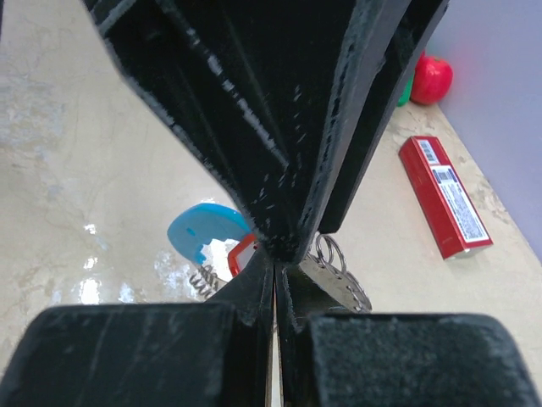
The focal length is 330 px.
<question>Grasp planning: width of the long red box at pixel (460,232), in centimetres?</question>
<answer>Probably around 6.4 centimetres.</answer>
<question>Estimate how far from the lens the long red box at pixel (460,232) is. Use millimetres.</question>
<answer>The camera is 432 millimetres from the long red box at pixel (460,232).</answer>
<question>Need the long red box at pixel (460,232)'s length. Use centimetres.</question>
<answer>Maybe 18.9 centimetres.</answer>
